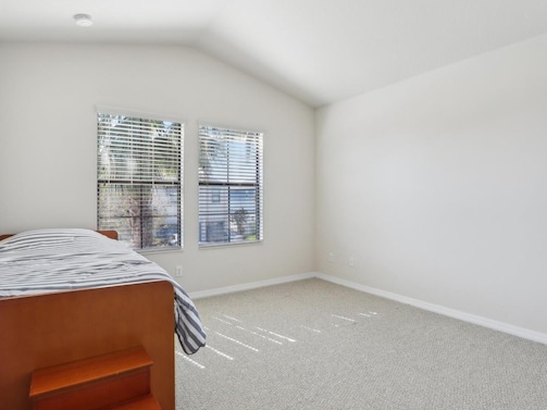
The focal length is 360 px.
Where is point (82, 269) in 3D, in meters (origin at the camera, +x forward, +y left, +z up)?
(1.96, 1.01, -0.34)

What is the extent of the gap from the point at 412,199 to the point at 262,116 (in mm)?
2124

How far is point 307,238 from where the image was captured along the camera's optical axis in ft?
16.6

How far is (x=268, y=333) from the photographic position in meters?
3.03

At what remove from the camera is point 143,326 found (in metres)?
1.73

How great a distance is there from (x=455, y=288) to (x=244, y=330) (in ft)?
6.67

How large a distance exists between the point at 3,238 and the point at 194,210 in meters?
1.72

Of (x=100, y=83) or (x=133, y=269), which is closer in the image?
(x=133, y=269)

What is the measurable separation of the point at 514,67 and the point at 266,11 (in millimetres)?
2181

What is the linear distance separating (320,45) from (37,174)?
115 inches

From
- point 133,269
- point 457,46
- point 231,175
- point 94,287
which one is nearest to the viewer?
point 94,287

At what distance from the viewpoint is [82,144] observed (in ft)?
11.6

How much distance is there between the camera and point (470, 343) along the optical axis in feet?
9.04

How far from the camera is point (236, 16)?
342 cm

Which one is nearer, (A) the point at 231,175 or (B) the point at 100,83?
(B) the point at 100,83

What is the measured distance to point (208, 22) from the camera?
3.51 m

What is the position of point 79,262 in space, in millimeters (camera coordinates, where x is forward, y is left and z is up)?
(2130, 1115, -334)

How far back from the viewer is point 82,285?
1.66 m

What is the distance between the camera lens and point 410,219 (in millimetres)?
3824

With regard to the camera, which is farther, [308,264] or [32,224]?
[308,264]

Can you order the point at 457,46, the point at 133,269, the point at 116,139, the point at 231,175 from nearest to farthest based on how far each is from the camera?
the point at 133,269 < the point at 457,46 < the point at 116,139 < the point at 231,175

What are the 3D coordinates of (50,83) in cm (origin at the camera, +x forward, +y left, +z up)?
(339, 204, 112)

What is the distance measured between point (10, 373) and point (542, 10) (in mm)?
3765
